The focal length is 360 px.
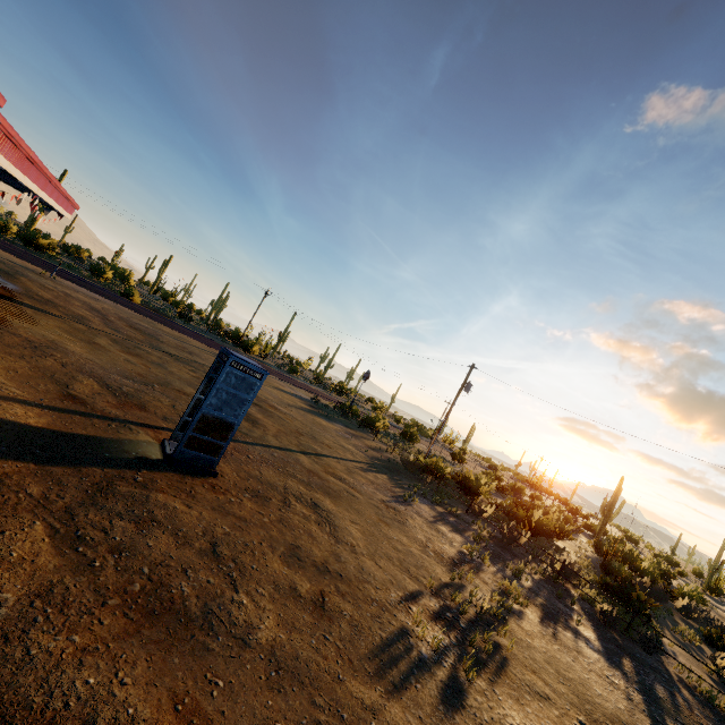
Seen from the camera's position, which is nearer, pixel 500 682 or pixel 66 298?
pixel 500 682

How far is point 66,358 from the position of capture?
10938mm

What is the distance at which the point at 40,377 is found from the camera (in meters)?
8.72

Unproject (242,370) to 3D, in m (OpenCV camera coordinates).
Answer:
(-2.72, 0.19, 8.24)

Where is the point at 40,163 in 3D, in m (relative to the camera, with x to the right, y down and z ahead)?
(-9.15, -5.64, 10.29)

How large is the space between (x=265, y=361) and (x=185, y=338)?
19151 mm

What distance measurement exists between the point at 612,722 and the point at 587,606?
8.58 meters

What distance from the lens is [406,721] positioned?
14.9ft

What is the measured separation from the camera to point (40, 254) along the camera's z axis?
32531mm

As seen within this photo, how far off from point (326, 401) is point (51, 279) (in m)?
23.7

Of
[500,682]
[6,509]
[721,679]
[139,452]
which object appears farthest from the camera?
[721,679]

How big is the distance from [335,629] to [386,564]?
3343 millimetres

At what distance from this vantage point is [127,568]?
4.62 meters

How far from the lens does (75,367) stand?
419 inches

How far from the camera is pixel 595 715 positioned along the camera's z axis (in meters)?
6.98

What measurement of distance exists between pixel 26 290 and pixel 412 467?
22.0 meters

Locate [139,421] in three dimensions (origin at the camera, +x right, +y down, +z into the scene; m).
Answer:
(-5.68, 1.52, 9.25)

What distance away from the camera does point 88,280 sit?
109 ft

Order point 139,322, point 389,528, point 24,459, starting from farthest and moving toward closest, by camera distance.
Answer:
point 139,322, point 389,528, point 24,459

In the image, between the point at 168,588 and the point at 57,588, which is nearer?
the point at 57,588

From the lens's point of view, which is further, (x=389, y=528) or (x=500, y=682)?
(x=389, y=528)

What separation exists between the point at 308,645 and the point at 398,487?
41.2 feet

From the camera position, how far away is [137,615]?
4059mm
